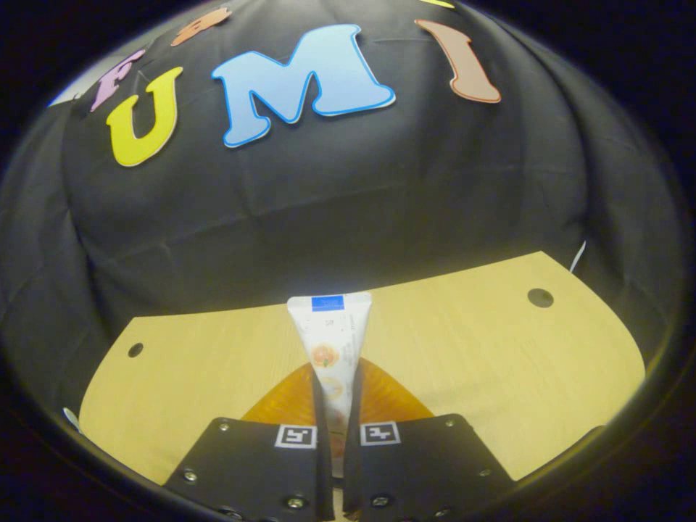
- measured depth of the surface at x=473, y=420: 6.8 inches
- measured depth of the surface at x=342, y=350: 4.9 inches
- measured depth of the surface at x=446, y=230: 18.7 inches
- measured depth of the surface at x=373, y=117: 14.1 inches
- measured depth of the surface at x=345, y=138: 15.0 inches
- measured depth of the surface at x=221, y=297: 21.5 inches
